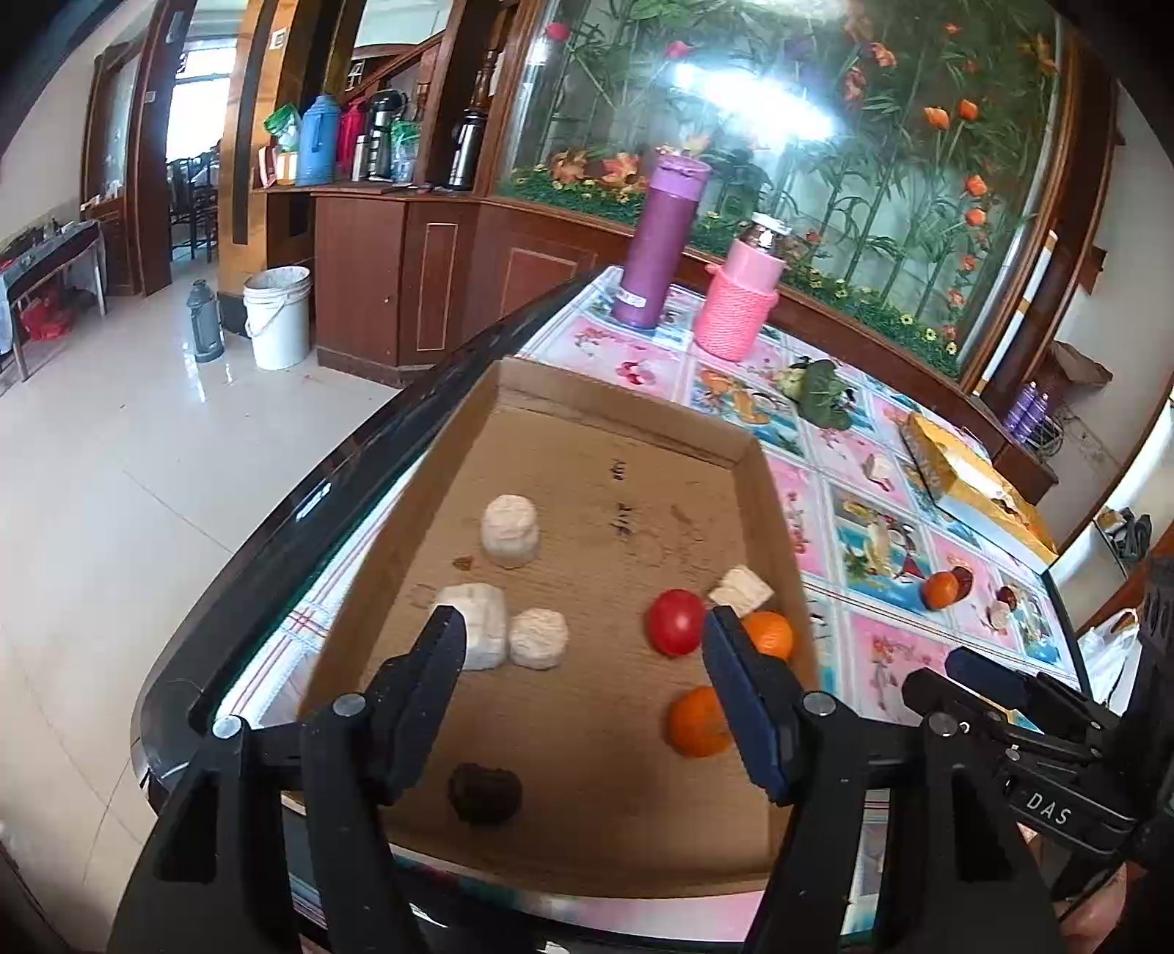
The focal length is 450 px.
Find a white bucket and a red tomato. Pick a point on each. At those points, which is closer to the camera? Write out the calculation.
White bucket: at (277, 316), depth ~ 135.0 cm
Red tomato: at (676, 622), depth ~ 20.0 cm
Depths: 20.0 < 135.0
Answer: red tomato
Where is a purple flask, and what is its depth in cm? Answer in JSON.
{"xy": [661, 243], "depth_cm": 46.0}
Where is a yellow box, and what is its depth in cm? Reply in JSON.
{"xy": [969, 470], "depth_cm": 52.4}
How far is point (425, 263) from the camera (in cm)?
130.1
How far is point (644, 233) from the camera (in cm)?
46.0
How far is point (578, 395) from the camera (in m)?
0.33
